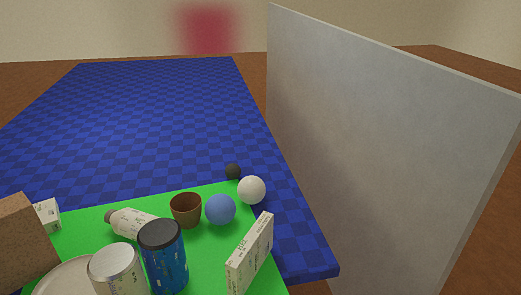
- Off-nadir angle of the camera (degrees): 59°
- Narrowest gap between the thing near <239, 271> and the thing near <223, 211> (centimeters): 7.7 centimetres
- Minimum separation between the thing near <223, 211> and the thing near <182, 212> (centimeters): 0.6 centimetres
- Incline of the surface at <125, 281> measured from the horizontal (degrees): 90°
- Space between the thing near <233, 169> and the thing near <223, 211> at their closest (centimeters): 10.1 centimetres
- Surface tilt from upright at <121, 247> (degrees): 90°
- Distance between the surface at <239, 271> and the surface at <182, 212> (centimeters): 18.9 centimetres
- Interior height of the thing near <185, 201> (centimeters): 5.6 centimetres
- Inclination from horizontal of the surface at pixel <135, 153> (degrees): 0°
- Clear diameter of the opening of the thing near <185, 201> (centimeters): 6.3 centimetres
